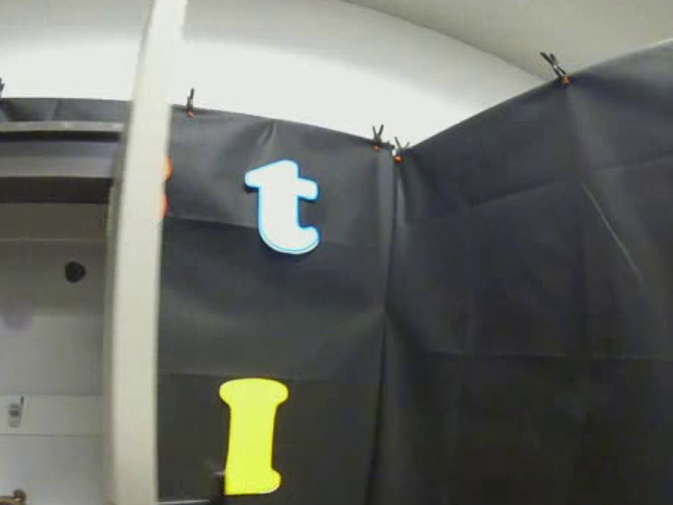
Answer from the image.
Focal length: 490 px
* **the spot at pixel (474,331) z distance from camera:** 96cm
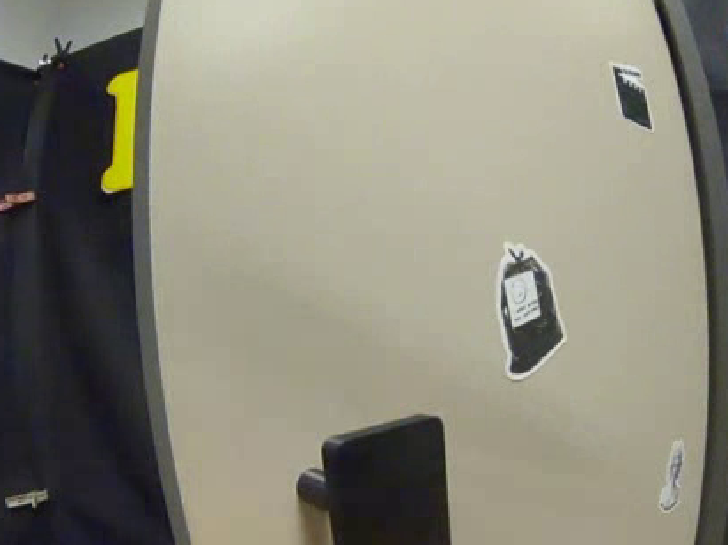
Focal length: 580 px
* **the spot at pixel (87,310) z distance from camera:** 101cm
